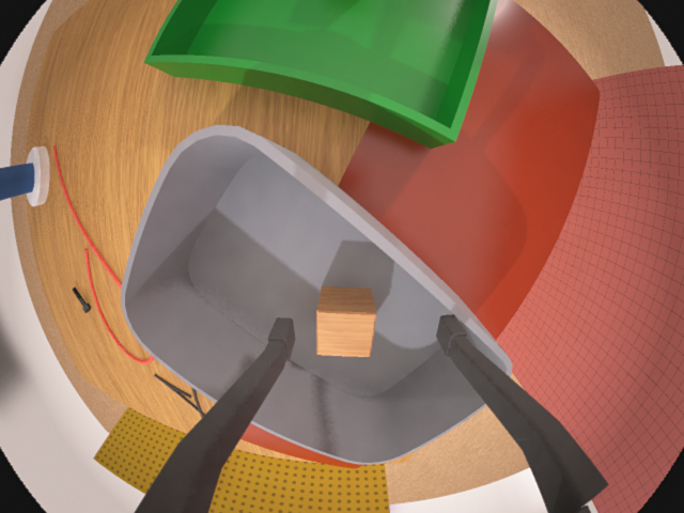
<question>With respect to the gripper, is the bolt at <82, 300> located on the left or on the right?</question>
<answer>left</answer>
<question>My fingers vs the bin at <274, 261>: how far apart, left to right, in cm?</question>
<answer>6.4 centimetres left</answer>
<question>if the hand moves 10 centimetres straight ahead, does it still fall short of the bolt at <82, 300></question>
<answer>no</answer>
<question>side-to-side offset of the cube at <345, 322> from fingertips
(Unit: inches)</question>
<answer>0.4 inches left</answer>
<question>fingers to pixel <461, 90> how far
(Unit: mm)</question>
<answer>about 145 millimetres</answer>
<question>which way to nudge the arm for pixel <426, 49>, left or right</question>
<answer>right</answer>
